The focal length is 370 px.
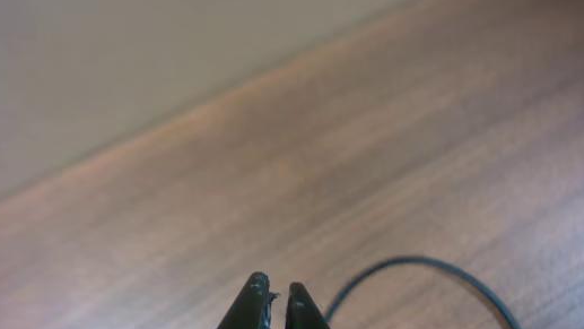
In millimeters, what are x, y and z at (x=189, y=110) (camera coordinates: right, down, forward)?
(-136, -72, 482)

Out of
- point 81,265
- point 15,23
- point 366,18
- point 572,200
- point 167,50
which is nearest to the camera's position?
point 15,23

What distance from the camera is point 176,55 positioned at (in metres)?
0.421

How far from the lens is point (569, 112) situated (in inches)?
15.69

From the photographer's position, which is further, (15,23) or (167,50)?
(167,50)

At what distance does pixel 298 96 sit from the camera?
1.538 ft

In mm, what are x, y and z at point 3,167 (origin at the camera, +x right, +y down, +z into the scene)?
(-336, 4, 412)

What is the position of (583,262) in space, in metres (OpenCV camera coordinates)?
(0.245, 0.083, 0.314)

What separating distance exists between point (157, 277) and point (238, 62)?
0.276 meters

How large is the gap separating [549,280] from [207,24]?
41.6cm

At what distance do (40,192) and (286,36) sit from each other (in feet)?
1.208

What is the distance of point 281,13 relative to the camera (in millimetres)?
450

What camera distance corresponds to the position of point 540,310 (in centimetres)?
29.8

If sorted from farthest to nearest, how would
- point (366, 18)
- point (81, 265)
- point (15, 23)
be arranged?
point (366, 18) → point (81, 265) → point (15, 23)

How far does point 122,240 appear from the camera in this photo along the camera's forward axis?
388 millimetres

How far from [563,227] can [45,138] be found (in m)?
0.540

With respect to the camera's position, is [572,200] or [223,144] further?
[223,144]

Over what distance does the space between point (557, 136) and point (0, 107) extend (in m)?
0.575

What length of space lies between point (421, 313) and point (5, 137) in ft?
1.499

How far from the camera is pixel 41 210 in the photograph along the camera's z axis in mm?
426

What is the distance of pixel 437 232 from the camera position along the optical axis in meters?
0.346

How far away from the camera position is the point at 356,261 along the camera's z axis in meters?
0.341

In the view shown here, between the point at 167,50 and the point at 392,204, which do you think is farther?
the point at 167,50
